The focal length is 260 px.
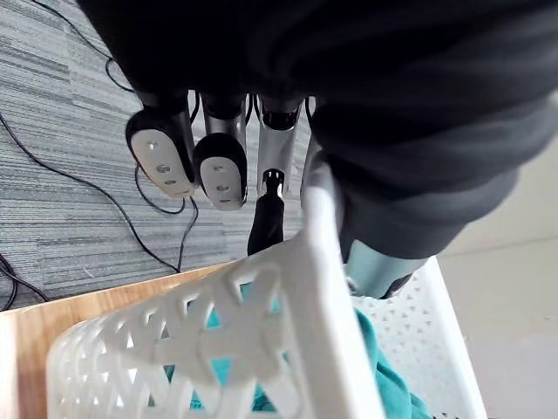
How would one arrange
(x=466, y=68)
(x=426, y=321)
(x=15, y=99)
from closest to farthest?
(x=466, y=68) < (x=426, y=321) < (x=15, y=99)

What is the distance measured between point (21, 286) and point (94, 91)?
23.54 inches

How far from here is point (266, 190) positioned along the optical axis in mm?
126

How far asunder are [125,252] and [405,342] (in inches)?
31.61

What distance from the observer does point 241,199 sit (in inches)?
4.97

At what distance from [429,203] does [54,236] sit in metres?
0.880

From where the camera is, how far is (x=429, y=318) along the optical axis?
236mm

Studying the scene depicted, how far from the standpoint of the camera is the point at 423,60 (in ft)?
0.150

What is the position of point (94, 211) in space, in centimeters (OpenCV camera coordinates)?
(-54.8, -1.7, 75.8)

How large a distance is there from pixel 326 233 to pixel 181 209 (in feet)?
3.039

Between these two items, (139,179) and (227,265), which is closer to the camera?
(227,265)

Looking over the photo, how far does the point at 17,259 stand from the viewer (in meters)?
0.611

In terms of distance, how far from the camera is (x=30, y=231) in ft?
2.107

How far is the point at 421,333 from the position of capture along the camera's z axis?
0.778ft

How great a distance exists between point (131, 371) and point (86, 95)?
1020mm

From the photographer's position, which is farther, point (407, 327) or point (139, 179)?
point (139, 179)

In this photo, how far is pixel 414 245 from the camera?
0.204 feet

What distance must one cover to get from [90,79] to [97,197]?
15.08 inches

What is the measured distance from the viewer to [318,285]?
0.160 ft

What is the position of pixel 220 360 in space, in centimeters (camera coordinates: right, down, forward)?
(-1.7, 3.6, 6.8)

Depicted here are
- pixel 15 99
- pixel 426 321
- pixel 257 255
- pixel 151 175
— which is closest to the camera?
pixel 257 255

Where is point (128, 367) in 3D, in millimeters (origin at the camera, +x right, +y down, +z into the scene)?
(-45, 43, 76)
